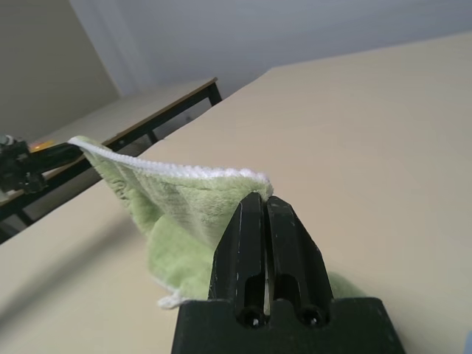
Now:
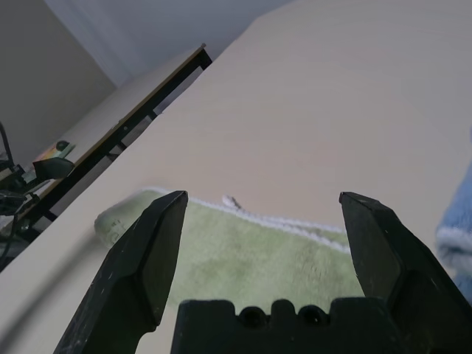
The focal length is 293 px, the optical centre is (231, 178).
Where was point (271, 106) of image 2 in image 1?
[277, 166]
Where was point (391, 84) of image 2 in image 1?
[400, 178]
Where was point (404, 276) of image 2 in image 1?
on the gripper
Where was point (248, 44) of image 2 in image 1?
[260, 92]
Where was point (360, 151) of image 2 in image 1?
[365, 244]
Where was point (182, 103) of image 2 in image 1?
[186, 135]
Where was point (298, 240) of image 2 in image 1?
hidden
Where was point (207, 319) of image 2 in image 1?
on the gripper
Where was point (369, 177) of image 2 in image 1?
[372, 276]
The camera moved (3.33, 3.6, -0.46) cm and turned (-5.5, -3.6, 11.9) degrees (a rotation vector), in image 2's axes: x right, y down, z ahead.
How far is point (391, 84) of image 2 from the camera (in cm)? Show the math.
Same point in image 1: (400, 178)
Lens distortion: small
Corrected for the turn = (400, 178) rotated by (5.5, 3.6, -11.9) degrees = (420, 111)
Parallax in x = 420 - 391 = 29 px
Pixels from centre = 420 - 231 = 189 px
Depth = (focal length * move right - pixels from centre * move ahead) / parallax = (293 * 3.33 - 189 * (-0.46)) / 29 = (975.69 - (-86.94)) / 29 = 1062.63 / 29 = 36.6 cm
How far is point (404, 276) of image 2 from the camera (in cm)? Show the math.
Same point in image 1: it moves with the camera, so can't triangulate
Depth by eye ≈ 7.5 cm
